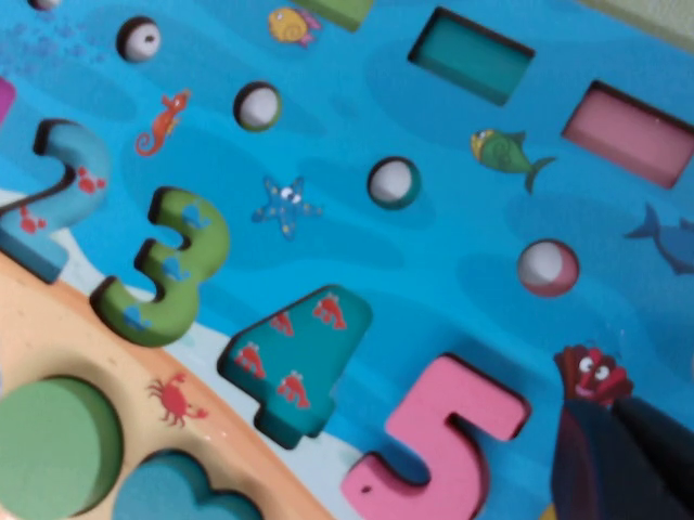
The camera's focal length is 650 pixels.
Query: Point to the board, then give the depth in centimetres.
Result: 433,217, 14.7 centimetres
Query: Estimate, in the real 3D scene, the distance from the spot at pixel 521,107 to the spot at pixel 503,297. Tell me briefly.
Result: Looks like 4.3 centimetres.
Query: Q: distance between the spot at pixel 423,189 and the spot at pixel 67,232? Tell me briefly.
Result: About 9.2 centimetres apart.
